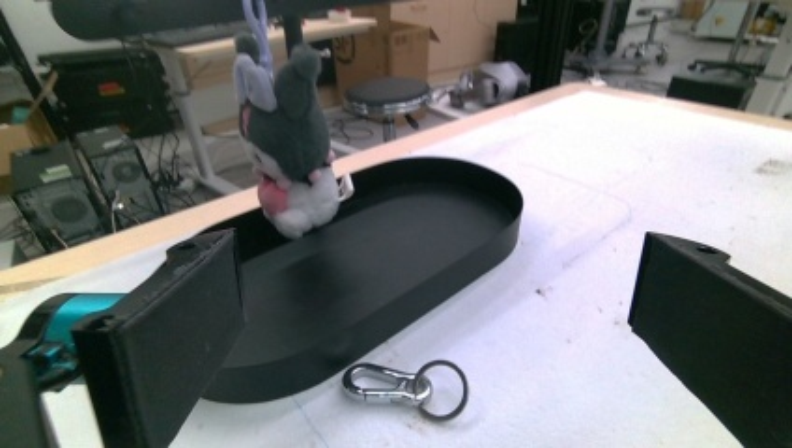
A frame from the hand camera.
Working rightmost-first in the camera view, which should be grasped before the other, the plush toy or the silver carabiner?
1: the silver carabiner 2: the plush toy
1
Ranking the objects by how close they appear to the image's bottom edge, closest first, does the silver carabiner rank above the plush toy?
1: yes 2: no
1
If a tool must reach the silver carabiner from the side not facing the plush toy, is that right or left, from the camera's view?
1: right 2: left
1
